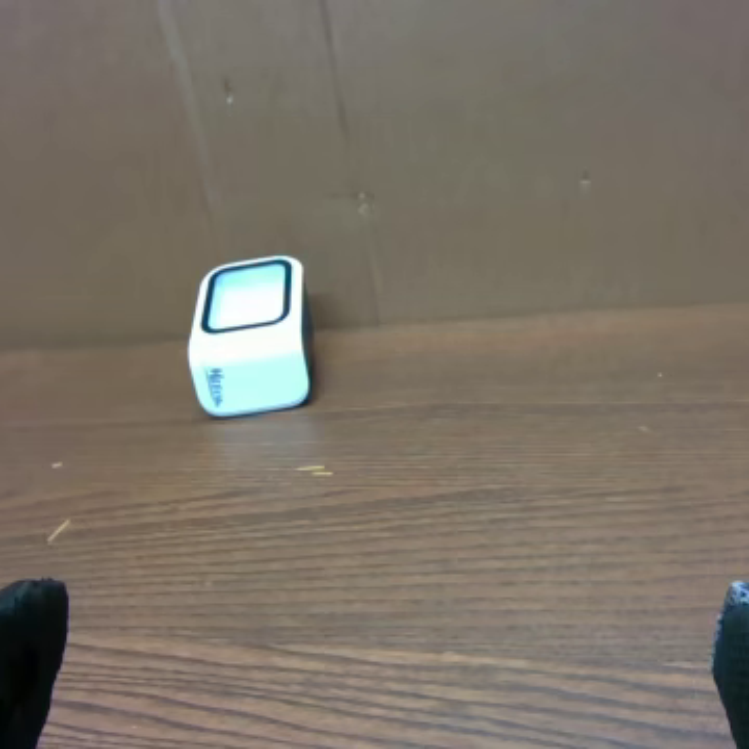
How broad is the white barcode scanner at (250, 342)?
Looks like 9.4 centimetres.
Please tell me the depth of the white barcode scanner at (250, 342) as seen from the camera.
That's 51.7 centimetres.
